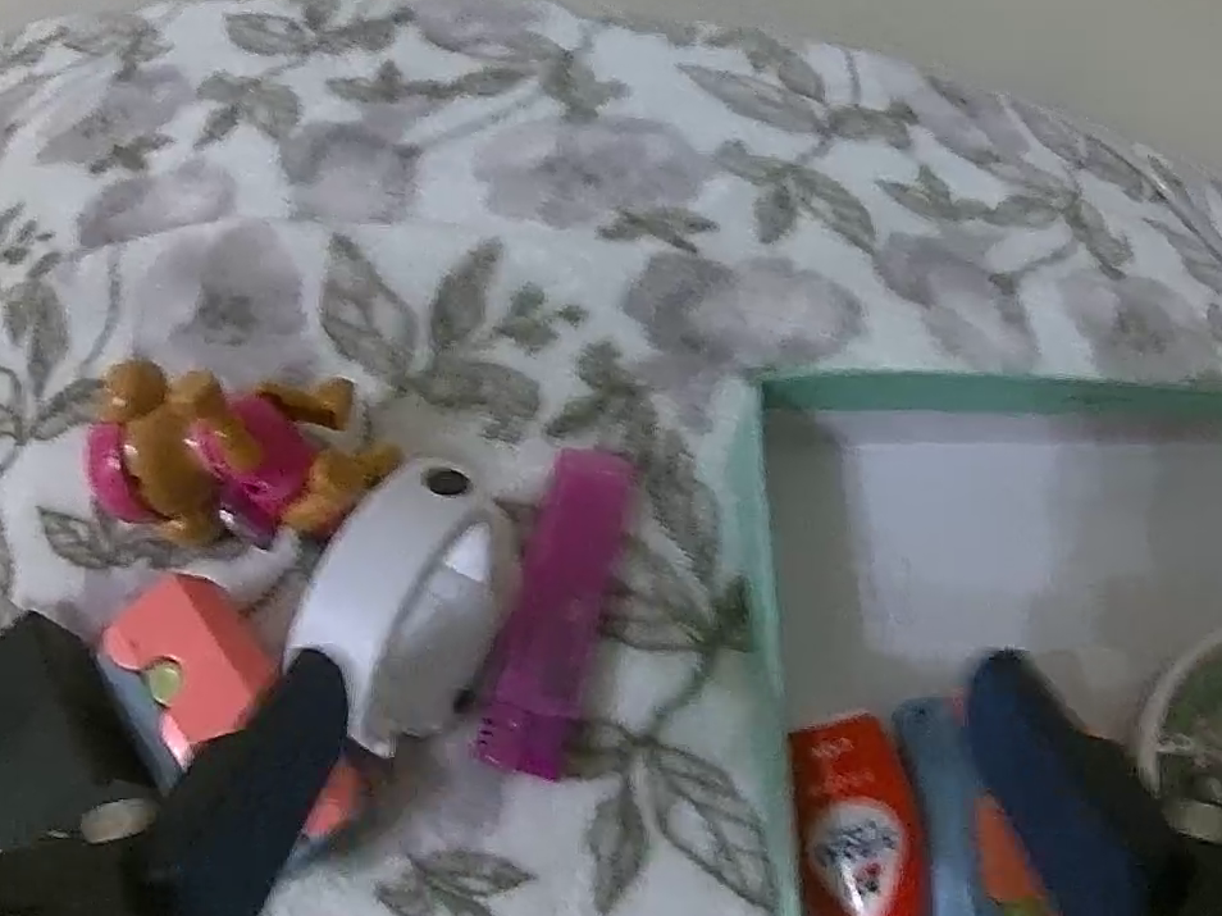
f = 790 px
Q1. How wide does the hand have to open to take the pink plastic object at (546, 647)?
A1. Width-wise, the pink plastic object at (546, 647) comes in at 2.0 cm.

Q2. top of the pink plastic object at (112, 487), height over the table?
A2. Measured up from the table, the highest point of the pink plastic object at (112, 487) is at 3.3 cm.

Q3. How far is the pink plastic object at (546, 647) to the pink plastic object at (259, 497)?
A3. The real-world distance between the pink plastic object at (546, 647) and the pink plastic object at (259, 497) is approximately 7.6 cm.

